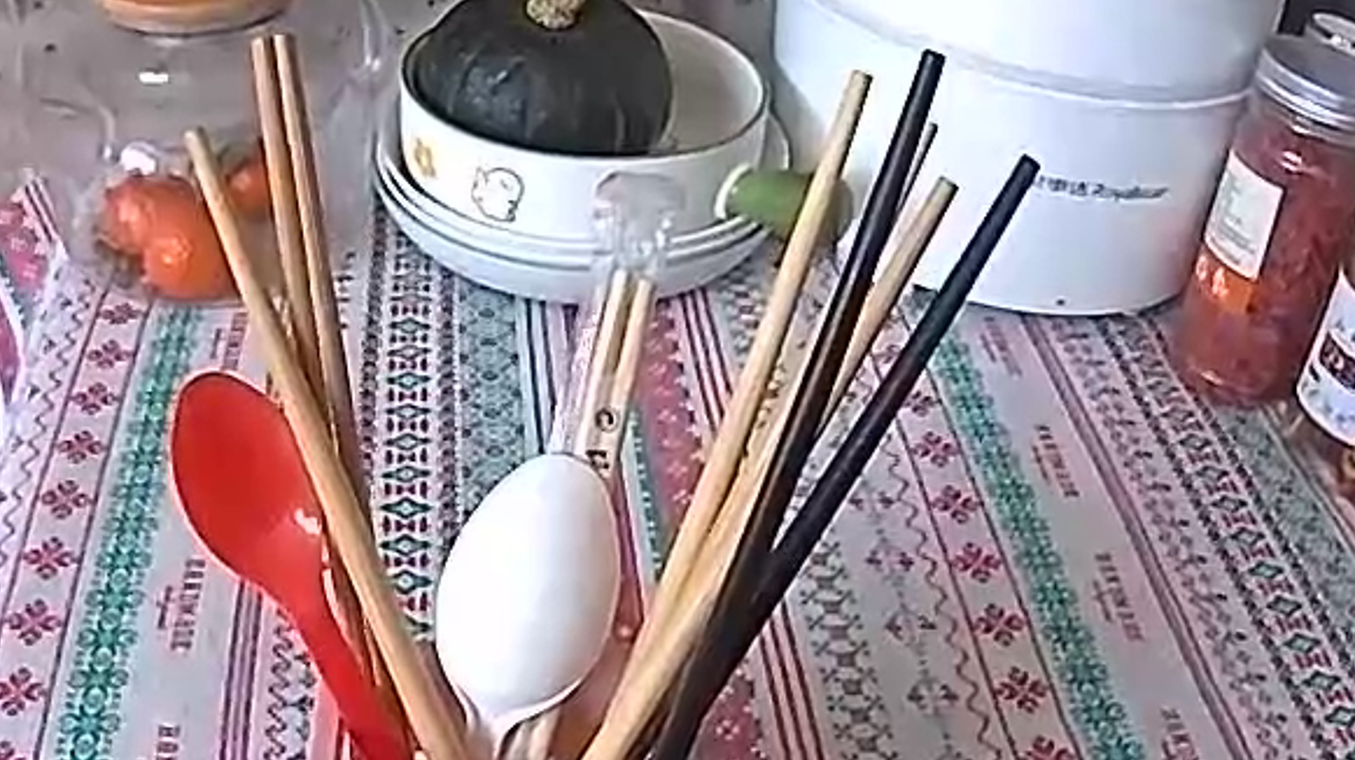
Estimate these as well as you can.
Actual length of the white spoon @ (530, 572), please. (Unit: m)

about 0.052 meters

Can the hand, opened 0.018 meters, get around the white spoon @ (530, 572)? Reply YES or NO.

NO

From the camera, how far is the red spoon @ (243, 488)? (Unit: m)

about 0.282 meters

